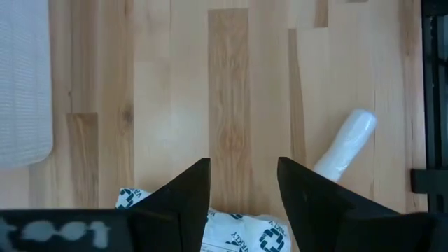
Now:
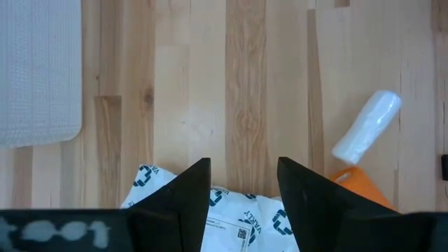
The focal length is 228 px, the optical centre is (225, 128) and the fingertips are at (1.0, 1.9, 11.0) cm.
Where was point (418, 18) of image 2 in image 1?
[388, 42]
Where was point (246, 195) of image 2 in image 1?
[232, 215]
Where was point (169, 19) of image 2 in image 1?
[148, 33]
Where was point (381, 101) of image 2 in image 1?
[359, 119]
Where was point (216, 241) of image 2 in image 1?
out of view
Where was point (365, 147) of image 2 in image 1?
[345, 165]
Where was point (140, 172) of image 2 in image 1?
[121, 197]
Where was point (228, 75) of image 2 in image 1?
[211, 92]
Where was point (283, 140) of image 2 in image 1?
[266, 159]
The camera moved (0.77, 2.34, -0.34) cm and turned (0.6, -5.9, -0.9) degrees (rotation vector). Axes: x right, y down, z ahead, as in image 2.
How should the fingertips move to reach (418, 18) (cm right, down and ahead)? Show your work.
Match in image 1: (388, 42)
Lens distortion: small
With the camera's turn undone = (388, 42) rotated by (-0.6, 5.9, 0.9) degrees = (427, 40)
Shift in y = 40 − 18 = 22 px
Pixels from centre = 40 − 128 = -88 px
Depth = (focal length × move down − pixels from centre × move ahead) / shift = (228 × 2.34 − (-88) × (-0.34)) / 22 = (533.52 − 29.92) / 22 = 503.6 / 22 = 22.9 cm
Right of the camera ≈ 19.7 cm
Down from the camera ≈ -11.2 cm
From the fingertips = (right, down, depth) − fingertips = (19.7, -11.2, 22.9) − (1.0, 1.9, 11.0) = (18.7, -13.1, 11.9) cm
If I closed now, would that point be between the fingertips? no
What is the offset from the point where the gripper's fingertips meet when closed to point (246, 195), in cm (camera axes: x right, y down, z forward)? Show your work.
Match in image 1: (232, 215)
Lens distortion: small
With the camera's turn undone = (232, 215) rotated by (-0.6, 5.9, 0.9) degrees = (254, 219)
Shift in y = 219 − 195 = 24 px
Pixels from centre = 219 − 128 = 91 px
Depth = (focal length × move down − pixels from centre × move ahead) / shift = (228 × 2.34 − 91 × (-0.34)) / 24 = (533.52 − (-30.94)) / 24 = 564.46 / 24 = 23.5 cm
Right of the camera = (x − centre x) × depth / focal length = (246 − 225) × 23.5 / 228 = 2.2 cm
Down from the camera = (y − centre y) × depth / focal length = (195 − 128) × 23.5 / 228 = 6.9 cm
From the fingertips = (right, down, depth) − fingertips = (2.2, 6.9, 23.5) − (1.0, 1.9, 11.0) = (1.2, 5.0, 12.5) cm
If I closed now, would that point be between the fingertips? no
